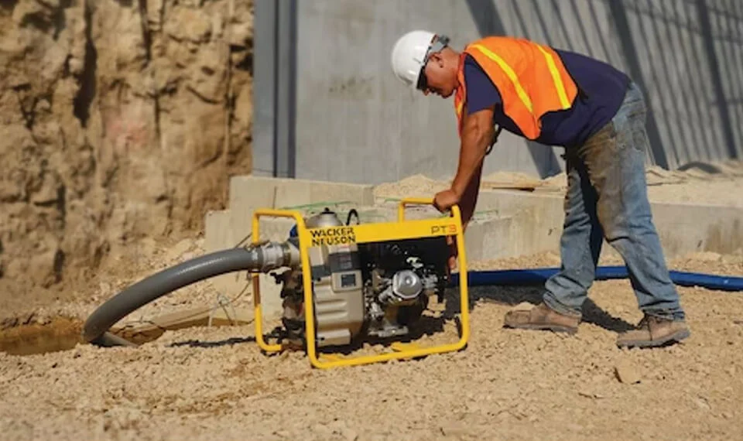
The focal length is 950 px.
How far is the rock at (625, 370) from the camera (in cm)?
384.0
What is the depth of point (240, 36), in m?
9.367
